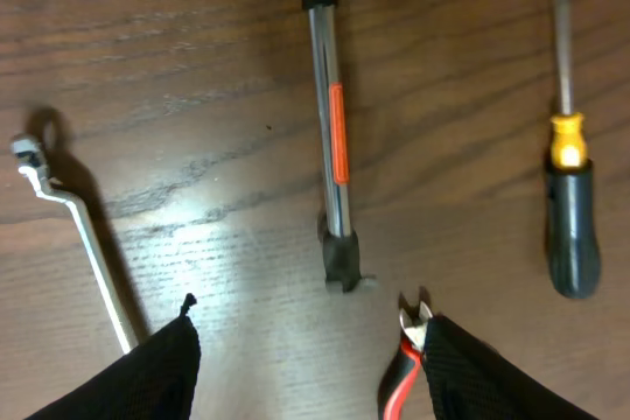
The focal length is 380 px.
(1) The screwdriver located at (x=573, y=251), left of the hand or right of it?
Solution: right
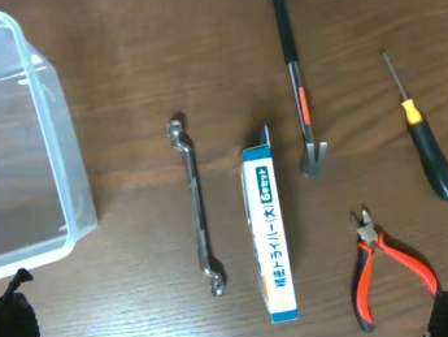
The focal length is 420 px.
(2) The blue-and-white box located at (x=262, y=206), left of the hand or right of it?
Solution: right
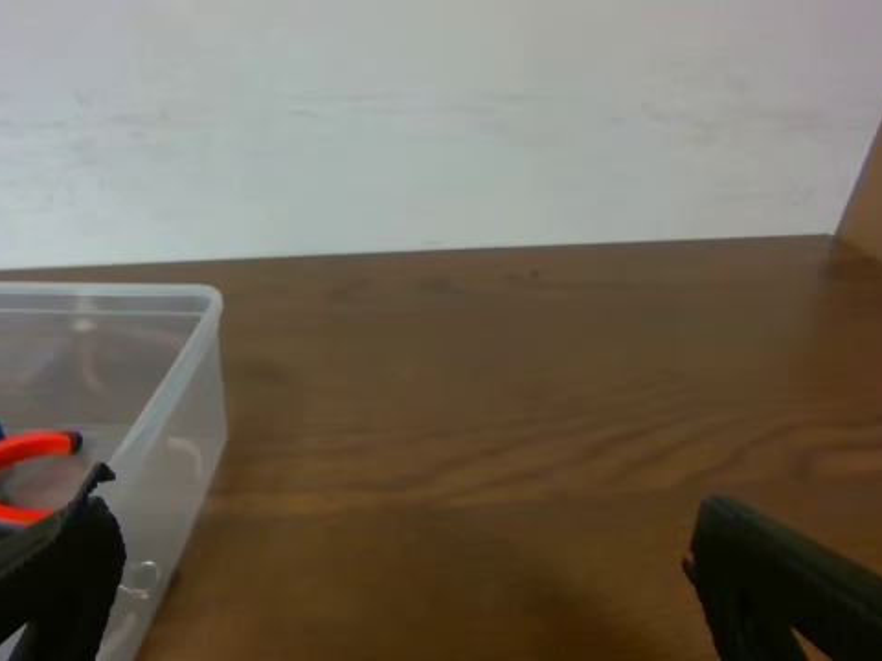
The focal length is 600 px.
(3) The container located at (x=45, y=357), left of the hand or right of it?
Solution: left
